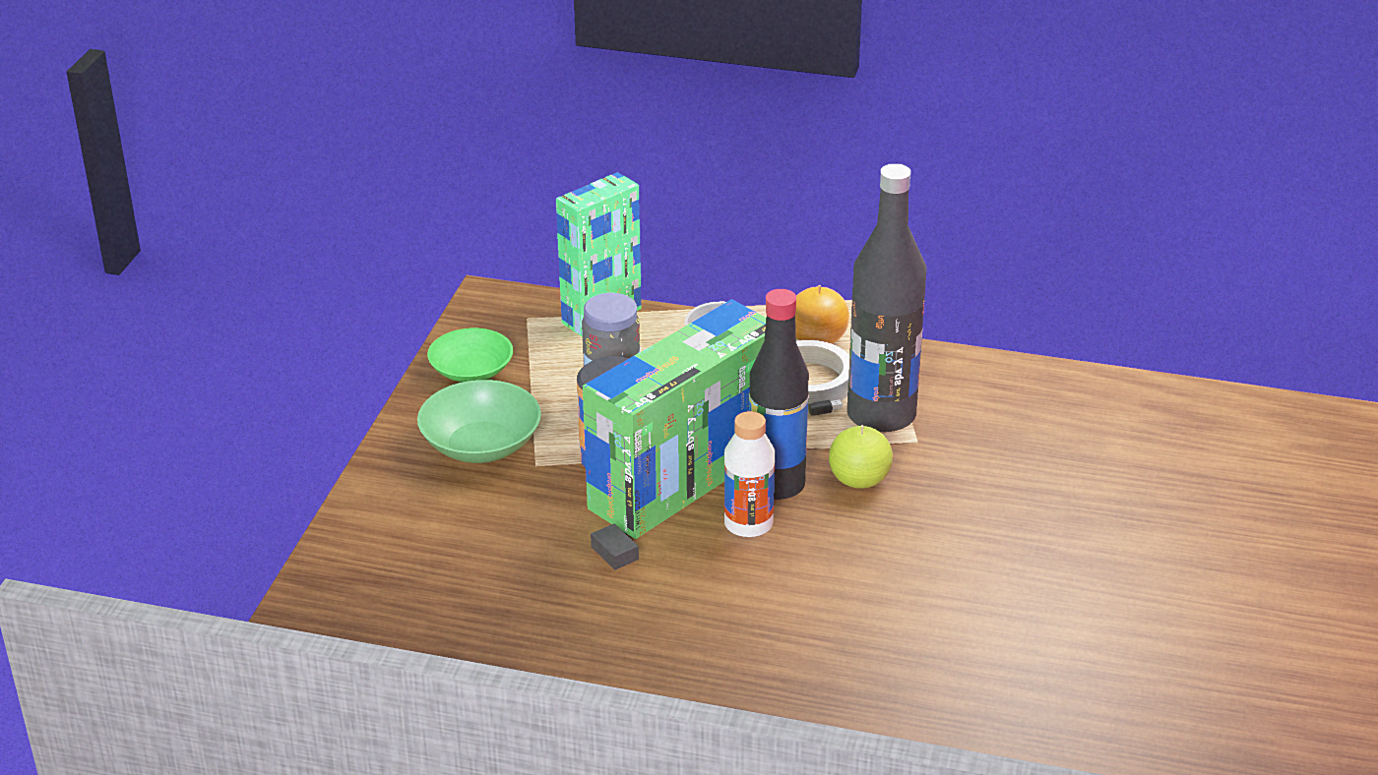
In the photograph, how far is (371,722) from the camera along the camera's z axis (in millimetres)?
1618

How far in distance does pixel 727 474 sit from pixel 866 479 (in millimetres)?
157

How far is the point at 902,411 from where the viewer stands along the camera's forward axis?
7.658 ft

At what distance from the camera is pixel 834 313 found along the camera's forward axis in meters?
2.436

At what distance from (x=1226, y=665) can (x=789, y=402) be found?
493 mm

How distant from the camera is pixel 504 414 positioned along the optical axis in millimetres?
2357

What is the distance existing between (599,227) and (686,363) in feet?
1.024

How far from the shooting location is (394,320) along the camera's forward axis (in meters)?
4.200

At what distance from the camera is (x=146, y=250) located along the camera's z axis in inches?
173.59

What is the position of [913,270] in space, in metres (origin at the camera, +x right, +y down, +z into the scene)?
(0.231, -0.120, 2.239)

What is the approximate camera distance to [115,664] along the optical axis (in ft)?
5.425

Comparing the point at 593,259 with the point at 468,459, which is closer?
the point at 468,459

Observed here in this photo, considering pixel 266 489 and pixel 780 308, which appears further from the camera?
pixel 266 489

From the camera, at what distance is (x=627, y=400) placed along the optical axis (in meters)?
2.126

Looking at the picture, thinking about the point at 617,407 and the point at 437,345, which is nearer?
the point at 617,407

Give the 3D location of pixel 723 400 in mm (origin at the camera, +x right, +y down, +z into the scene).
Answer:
(36, 14, 2212)

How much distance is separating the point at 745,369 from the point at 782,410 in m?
0.063
